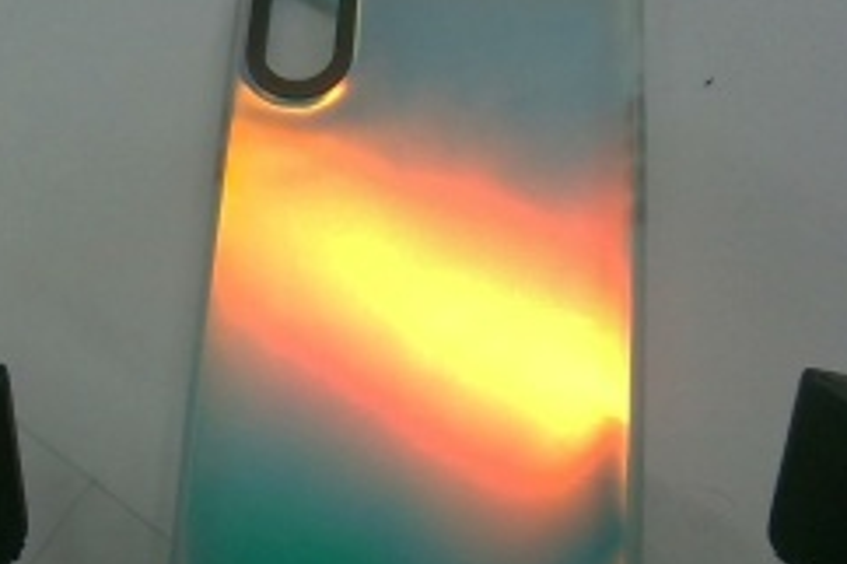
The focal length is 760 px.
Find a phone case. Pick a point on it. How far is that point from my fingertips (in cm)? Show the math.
Where the fingertips would meet: at (384, 397), depth ~ 11.2 cm
Phone case: at (425, 369), depth ~ 13.4 cm
Ahead = object depth - fingertip depth = 13.4 - 11.2 = 2.2 cm
Right of the fingertips ~ 0.9 cm
Down from the fingertips ~ -0.4 cm
Total distance = sqrt(ahead**2 + right**2 + down**2) = sqrt(2.2**2 + 0.9**2 + (-0.4)**2) = 2.4 cm
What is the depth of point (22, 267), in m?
0.143
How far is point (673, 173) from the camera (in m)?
0.139
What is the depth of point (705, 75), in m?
0.142
